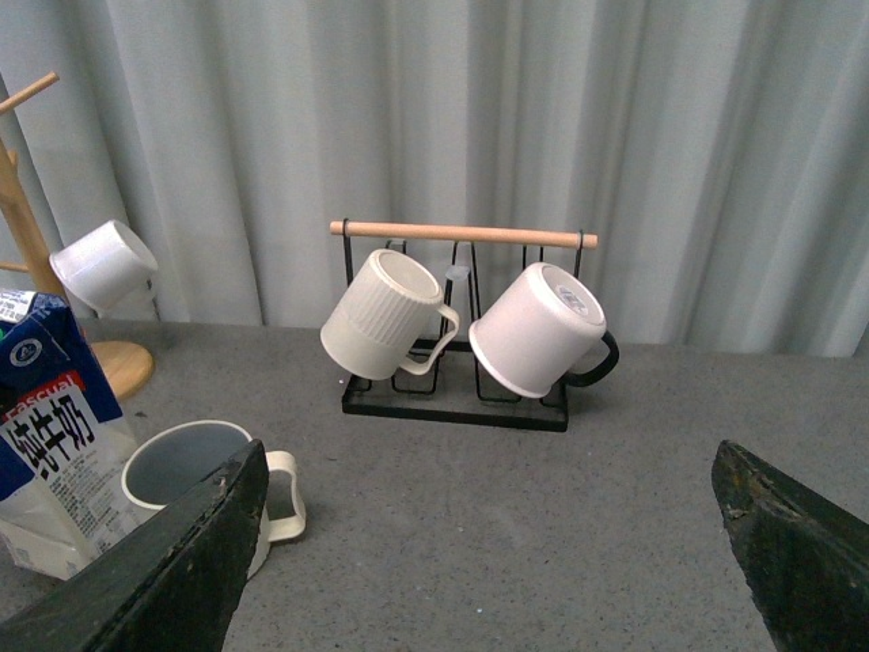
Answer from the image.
Prompt: What's the forward offset of the milk at x=48, y=435 from the fingertips along the tool axis? Measure in cm. Leave out the unit.
Response: 16.1

Prompt: what's the side-to-side gap from the fingers to the milk at x=48, y=435
Measure in cm. Leave out the unit. Count left as positive.
Response: +23.1

